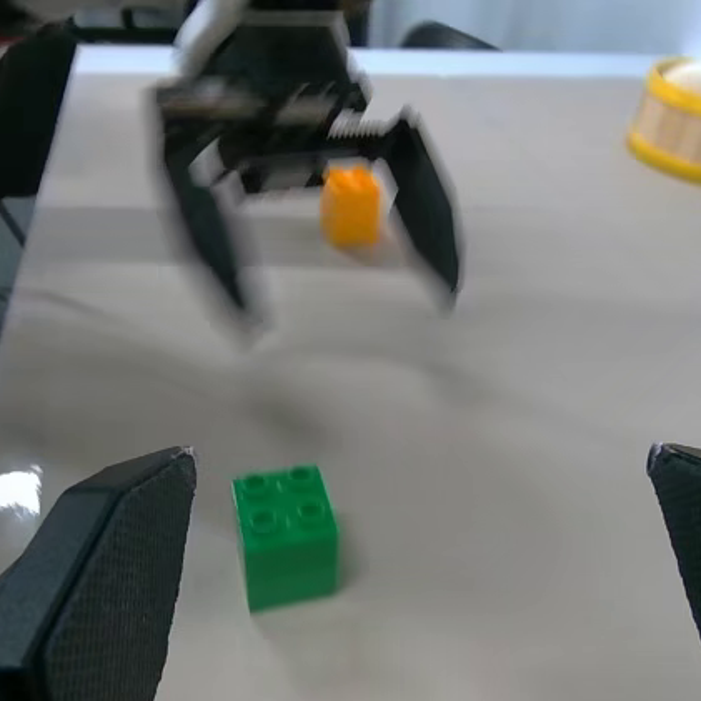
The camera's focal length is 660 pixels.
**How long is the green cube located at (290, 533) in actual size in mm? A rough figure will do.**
43 millimetres

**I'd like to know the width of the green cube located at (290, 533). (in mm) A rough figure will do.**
30 millimetres

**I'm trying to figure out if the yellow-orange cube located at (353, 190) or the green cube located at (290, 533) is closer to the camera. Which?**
the green cube

